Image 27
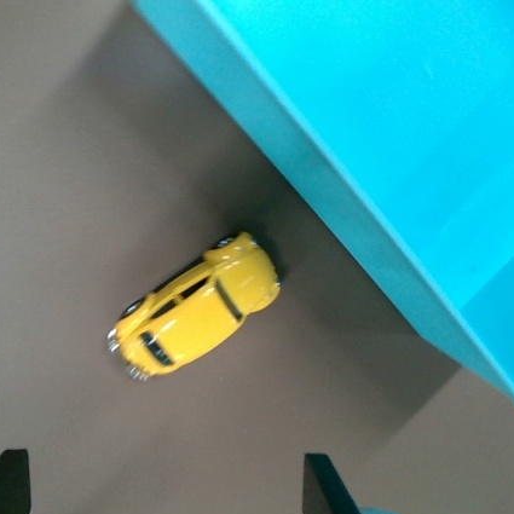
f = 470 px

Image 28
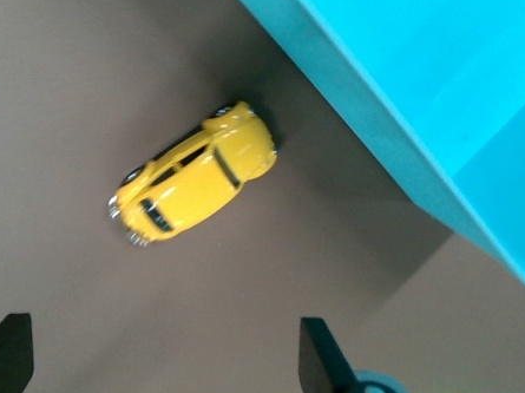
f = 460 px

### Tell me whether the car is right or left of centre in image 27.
left

